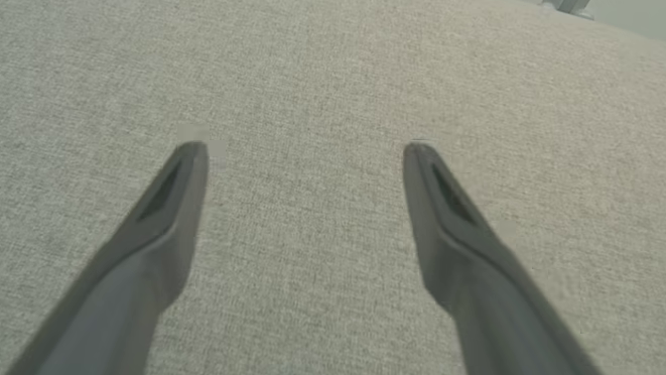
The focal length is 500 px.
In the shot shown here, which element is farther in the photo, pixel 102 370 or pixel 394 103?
pixel 394 103

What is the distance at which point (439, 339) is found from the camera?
183 millimetres

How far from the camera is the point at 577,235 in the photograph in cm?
22.8

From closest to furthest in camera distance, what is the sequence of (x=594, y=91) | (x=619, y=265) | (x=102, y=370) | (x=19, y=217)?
(x=102, y=370)
(x=19, y=217)
(x=619, y=265)
(x=594, y=91)

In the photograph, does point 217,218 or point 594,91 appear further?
point 594,91

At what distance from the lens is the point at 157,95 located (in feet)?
0.73

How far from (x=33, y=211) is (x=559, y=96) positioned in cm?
27.9

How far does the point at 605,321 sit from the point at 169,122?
19.4cm

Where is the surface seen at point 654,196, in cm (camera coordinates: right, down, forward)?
(15.9, 0.4, 25.6)

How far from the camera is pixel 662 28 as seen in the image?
769 millimetres

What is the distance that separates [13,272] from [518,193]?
207 mm

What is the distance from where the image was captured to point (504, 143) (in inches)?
10.09

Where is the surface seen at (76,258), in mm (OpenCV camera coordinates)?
(-88, 25, 167)

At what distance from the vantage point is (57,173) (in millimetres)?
185

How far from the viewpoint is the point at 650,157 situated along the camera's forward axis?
277 mm

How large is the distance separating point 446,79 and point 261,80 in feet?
0.35

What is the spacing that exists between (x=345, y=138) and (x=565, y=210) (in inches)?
4.14

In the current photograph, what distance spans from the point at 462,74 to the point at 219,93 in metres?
0.14

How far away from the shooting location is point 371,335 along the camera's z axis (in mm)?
178

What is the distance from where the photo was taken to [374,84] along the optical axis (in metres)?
0.26

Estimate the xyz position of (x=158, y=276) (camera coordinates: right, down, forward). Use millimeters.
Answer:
(-29, 15, 83)

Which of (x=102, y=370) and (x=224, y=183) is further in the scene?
(x=224, y=183)

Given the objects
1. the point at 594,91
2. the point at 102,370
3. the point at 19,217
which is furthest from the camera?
the point at 594,91
